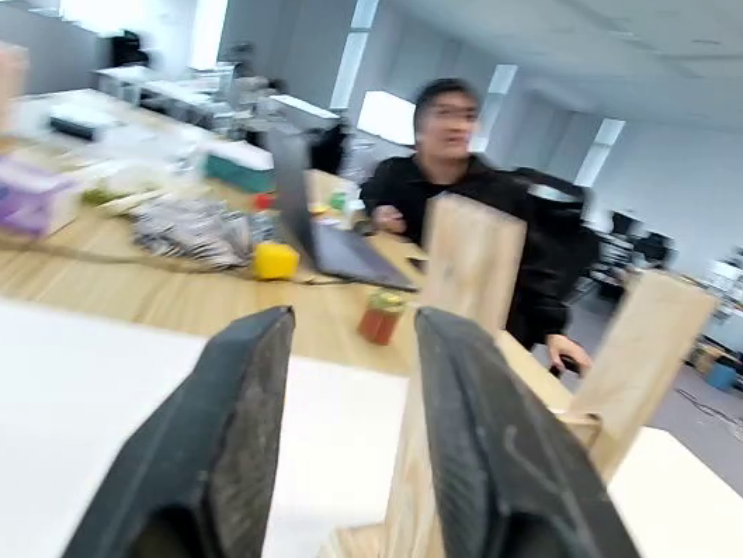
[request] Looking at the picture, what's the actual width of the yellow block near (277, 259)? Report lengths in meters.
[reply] About 0.069 meters.
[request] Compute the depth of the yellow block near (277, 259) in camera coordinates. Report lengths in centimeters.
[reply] About 64.9 centimeters.
